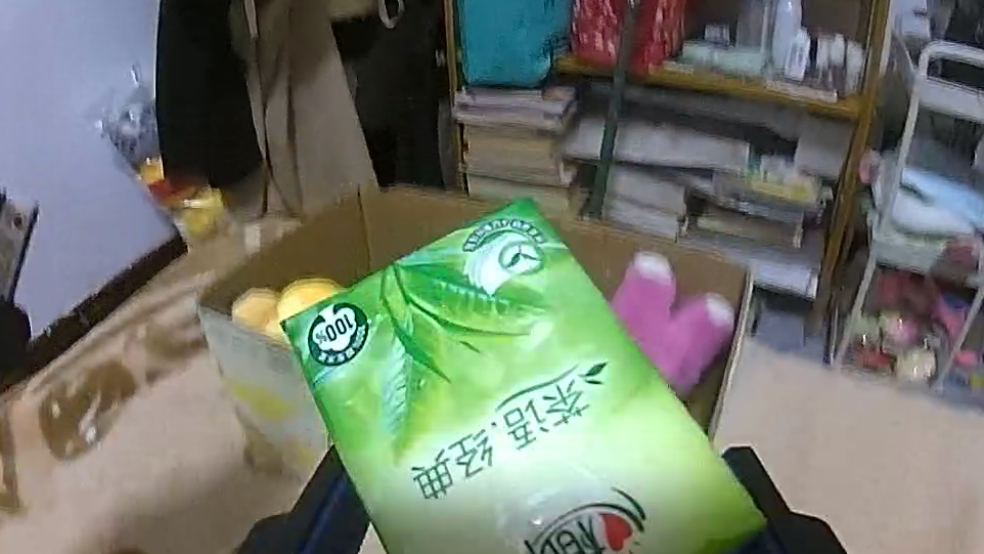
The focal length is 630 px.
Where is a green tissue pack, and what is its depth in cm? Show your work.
Position in the image: (525, 434)
Edges: (369, 521), (646, 358)
Size in pixels = √((646 − 369)² + (521 − 358)²) = 321 px
Physical size ≈ 5.0 cm
Distance from the camera = focal length × physical size / size in pixels = 630 × 5.0 / 321 = 9.8 cm
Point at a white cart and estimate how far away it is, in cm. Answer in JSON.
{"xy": [954, 229], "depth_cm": 71.9}
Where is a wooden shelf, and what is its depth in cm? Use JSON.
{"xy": [715, 84], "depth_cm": 88.7}
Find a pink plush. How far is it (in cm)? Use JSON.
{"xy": [673, 322], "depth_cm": 31.1}
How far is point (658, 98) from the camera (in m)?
0.991
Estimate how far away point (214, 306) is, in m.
0.286
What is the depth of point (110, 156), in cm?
101.1
